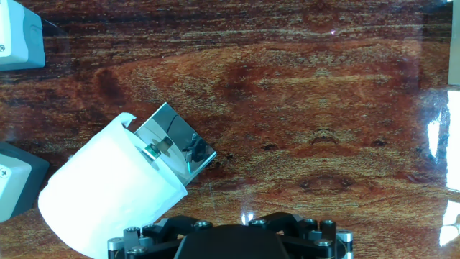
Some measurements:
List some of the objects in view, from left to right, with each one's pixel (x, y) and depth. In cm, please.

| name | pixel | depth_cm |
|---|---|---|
| white toilet paper roll | [107, 188] | 32.3 |
| metal toilet paper holder | [165, 132] | 43.8 |

